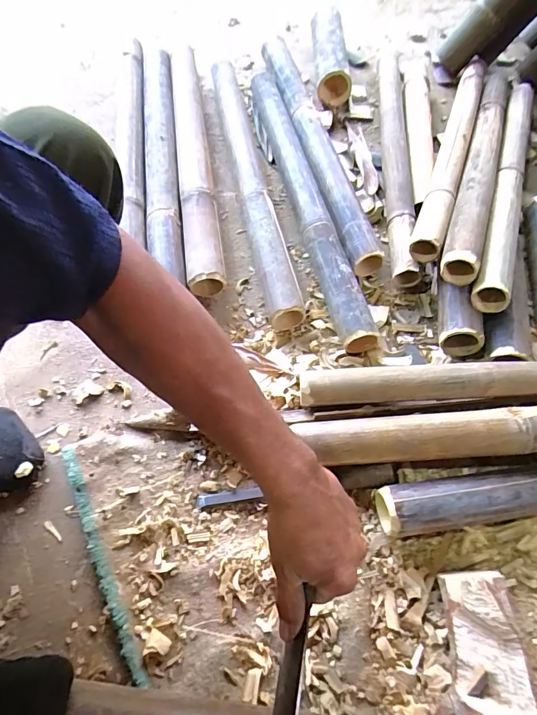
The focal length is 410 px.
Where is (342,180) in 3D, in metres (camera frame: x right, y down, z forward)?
(0.122, -0.295, 0.677)

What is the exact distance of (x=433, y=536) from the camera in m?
0.498

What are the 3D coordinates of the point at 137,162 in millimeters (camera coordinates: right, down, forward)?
(-227, -338, 703)

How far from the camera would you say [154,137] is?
716mm

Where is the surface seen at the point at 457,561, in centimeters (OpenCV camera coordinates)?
(22.6, 24.4, 48.5)

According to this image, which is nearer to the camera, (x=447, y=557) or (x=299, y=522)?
(x=299, y=522)

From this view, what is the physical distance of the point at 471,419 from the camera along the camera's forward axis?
490mm

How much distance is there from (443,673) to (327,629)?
127 millimetres

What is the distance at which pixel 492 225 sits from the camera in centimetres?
57.5

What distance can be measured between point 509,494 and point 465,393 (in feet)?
0.409

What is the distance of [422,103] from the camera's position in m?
0.796

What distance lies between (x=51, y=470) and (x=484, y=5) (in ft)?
3.789

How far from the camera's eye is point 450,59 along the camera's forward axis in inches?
35.46

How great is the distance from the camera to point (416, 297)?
64.8 cm

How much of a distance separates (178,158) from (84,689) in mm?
733

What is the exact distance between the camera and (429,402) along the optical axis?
52.3 cm

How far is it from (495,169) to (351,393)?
45.8 centimetres

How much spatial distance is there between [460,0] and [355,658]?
1509 mm

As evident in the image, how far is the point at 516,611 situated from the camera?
47.2 centimetres

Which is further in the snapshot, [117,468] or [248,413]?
[117,468]

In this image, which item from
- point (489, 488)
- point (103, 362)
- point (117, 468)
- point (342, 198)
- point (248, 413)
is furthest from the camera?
point (342, 198)

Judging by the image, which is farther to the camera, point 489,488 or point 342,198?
point 342,198

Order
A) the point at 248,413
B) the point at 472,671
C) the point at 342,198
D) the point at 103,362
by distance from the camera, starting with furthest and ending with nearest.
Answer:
the point at 342,198 > the point at 103,362 > the point at 472,671 > the point at 248,413
